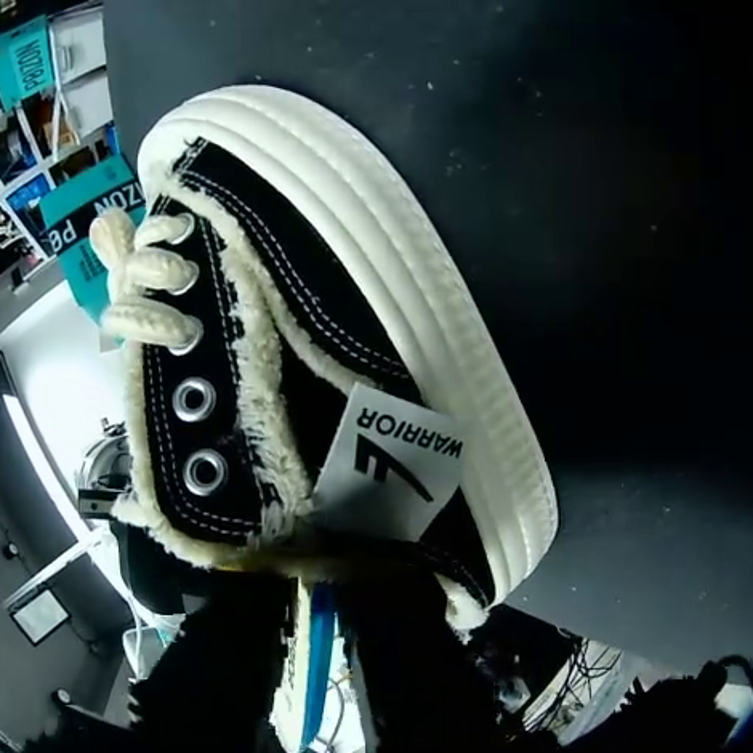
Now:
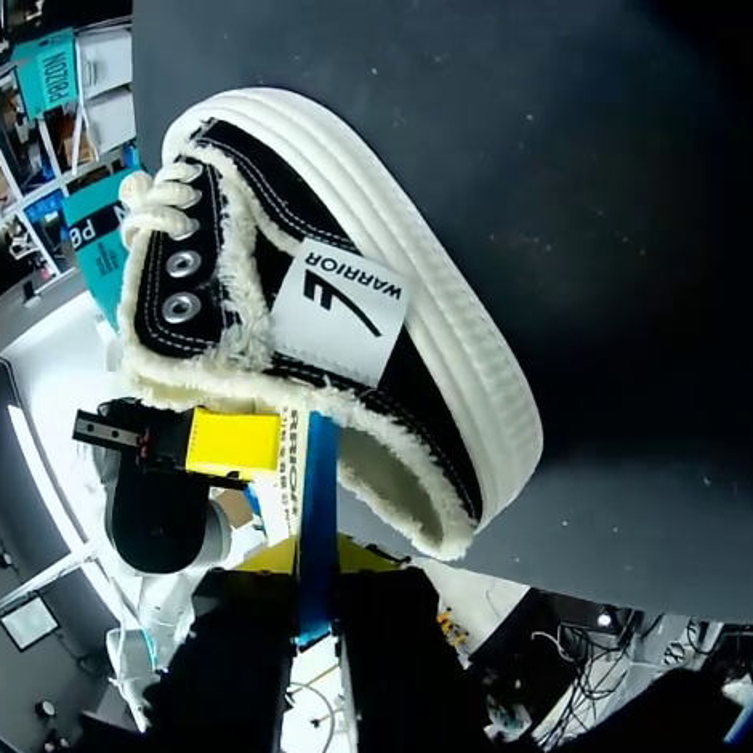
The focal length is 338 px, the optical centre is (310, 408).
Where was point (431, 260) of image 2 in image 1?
[489, 370]
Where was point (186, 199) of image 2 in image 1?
[179, 278]
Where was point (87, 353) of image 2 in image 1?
[78, 340]
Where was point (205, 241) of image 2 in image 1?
[216, 360]
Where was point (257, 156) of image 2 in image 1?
[269, 211]
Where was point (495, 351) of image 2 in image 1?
[541, 476]
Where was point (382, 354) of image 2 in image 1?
[430, 515]
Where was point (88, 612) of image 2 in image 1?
[97, 595]
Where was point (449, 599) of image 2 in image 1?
hidden
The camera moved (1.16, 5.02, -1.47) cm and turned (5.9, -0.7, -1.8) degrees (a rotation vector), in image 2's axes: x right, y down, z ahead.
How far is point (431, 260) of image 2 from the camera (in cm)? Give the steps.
Match in image 1: (489, 370)
Lens distortion: too large to triangulate
Estimated depth ≈ 10.2 cm
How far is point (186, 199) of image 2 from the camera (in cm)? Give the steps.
Match in image 1: (179, 278)
Lens distortion: too large to triangulate
Estimated depth ≈ 10.4 cm
